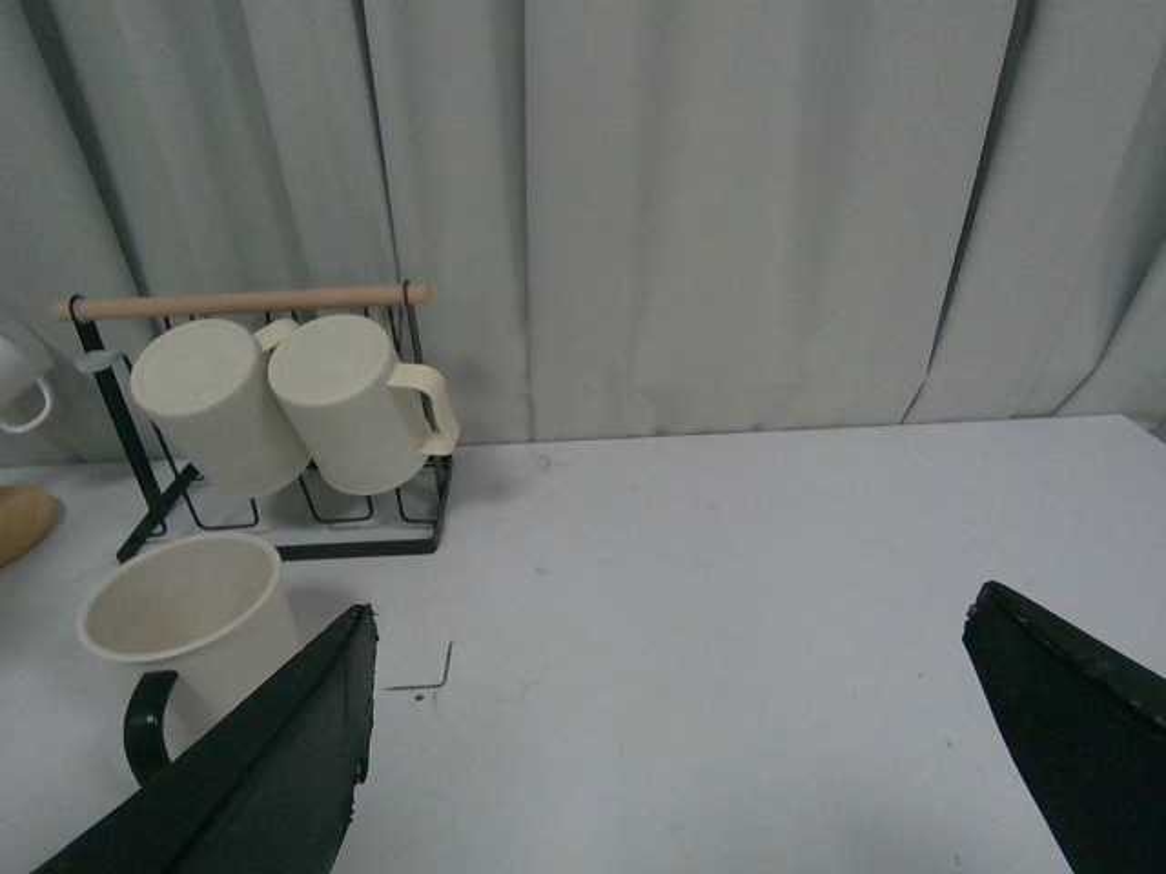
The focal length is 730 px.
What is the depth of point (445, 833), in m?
0.342
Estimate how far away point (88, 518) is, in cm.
57.0
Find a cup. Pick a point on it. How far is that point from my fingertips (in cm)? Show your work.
Where the fingertips would meet: at (641, 608), depth ≈ 10.0 cm
Cup: at (341, 383), depth ≈ 42.2 cm
Ahead = object depth - fingertip depth = 42.2 - 10.0 = 32.2 cm
Right of the fingertips ≈ -14.9 cm
Down from the fingertips ≈ -5.9 cm
Distance = √(ahead² + right² + down²) = √(32.2² + (-14.9)² + (-5.9)²) = 36.0 cm
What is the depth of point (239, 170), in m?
0.490
